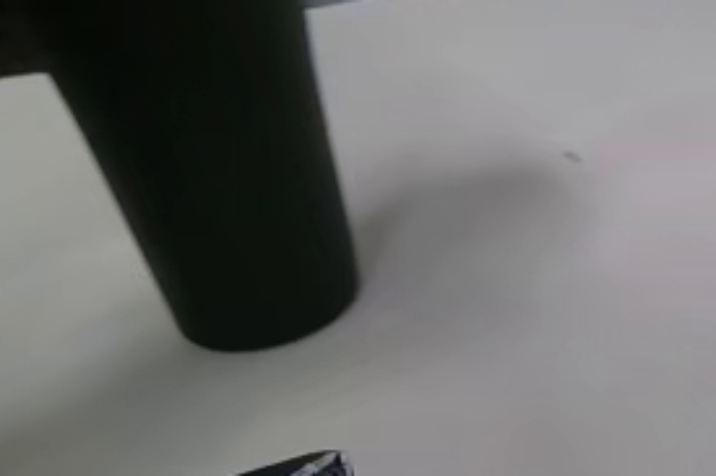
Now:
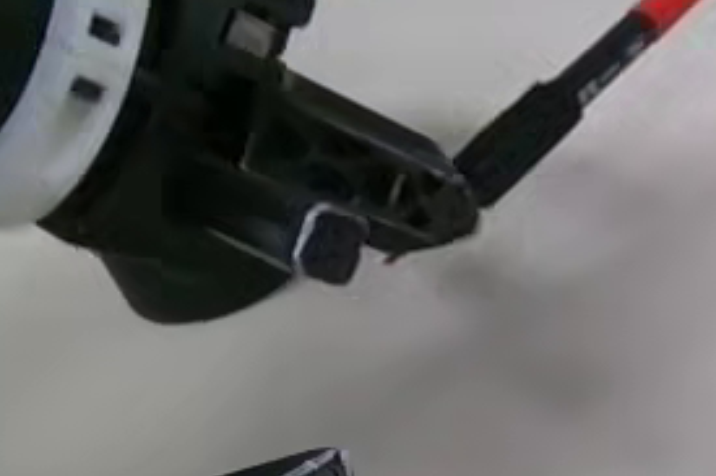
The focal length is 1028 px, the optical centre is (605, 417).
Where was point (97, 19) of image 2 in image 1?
moved
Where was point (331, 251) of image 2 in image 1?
moved
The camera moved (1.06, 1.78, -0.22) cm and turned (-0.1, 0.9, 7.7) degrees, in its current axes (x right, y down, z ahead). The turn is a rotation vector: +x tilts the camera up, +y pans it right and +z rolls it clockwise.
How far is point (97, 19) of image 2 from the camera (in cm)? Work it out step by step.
Match in image 1: it moved, so can't triangulate
Estimated depth ≈ 15.8 cm
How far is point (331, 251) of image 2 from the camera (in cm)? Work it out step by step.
Match in image 1: it moved, so can't triangulate
Estimated depth ≈ 19.0 cm
